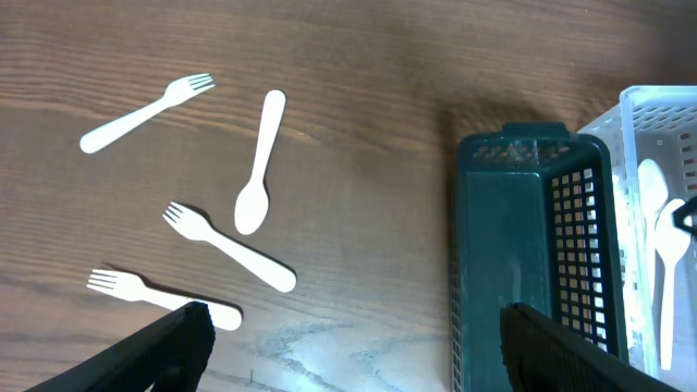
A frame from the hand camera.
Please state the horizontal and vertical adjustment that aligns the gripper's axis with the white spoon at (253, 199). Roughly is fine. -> left 10 centimeters and down 10 centimeters
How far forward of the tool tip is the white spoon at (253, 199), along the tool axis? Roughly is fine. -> 27 centimeters
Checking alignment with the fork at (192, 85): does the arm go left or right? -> left
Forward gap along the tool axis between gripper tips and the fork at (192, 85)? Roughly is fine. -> 34 centimeters
